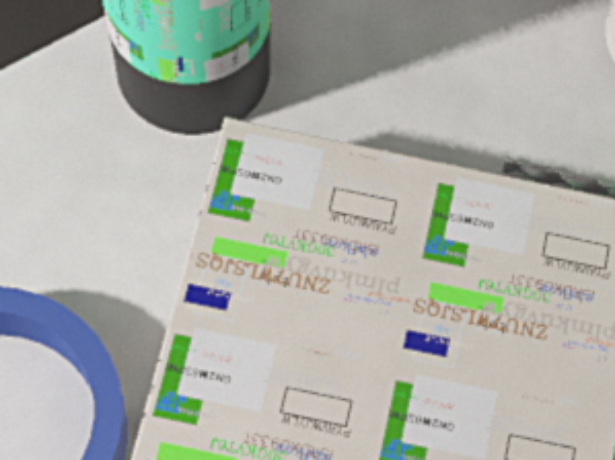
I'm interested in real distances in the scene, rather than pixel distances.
Q1. how far between the point at x=149, y=79 and the point at x=463, y=389
A1. 0.166m

Q2. Quick one: depth of the point at x=313, y=395?
A2. 0.563m

Q3. the depth at the point at x=149, y=79?
A3. 0.628m

Q4. Along the viewing direction, how far away is the point at x=535, y=286?
A4. 0.581m

Q5. 1m: is the point at x=463, y=389 farther than that from the camera?
A5. no

